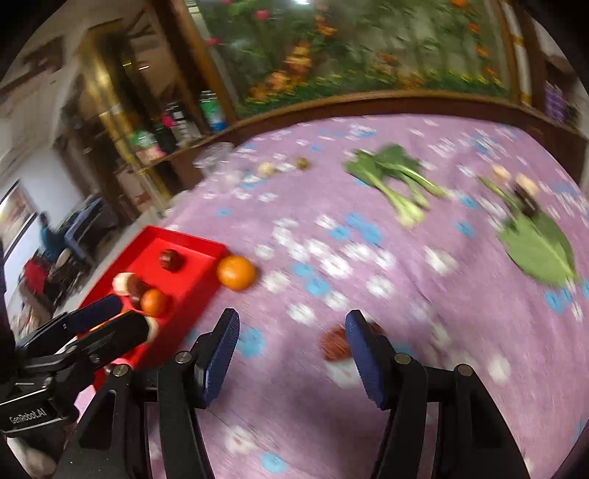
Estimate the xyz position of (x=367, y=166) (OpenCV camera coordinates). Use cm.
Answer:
(10.8, -12.4, 29.0)

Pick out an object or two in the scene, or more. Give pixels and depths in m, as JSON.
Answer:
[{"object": "loose date", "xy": [334, 345], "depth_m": 0.139}]

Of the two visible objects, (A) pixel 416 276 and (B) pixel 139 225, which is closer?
(A) pixel 416 276

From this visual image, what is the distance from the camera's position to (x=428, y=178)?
0.261 m

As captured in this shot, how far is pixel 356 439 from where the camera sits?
0.342ft

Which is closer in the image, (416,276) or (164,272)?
(416,276)

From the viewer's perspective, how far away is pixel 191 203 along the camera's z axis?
444 mm

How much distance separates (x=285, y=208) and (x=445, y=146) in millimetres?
323

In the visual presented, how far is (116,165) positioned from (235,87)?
375.8 centimetres

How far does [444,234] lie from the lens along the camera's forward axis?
0.182 m

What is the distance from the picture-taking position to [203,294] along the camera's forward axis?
221mm

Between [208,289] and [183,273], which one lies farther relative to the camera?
[183,273]

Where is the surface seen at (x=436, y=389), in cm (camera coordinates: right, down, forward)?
(5.4, 5.0, 6.0)

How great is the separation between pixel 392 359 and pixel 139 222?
11.969 feet

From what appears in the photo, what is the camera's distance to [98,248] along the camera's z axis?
112.37 inches

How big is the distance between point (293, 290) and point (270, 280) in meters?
0.029

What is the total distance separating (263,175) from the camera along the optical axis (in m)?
0.404

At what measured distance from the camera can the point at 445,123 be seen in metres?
0.380
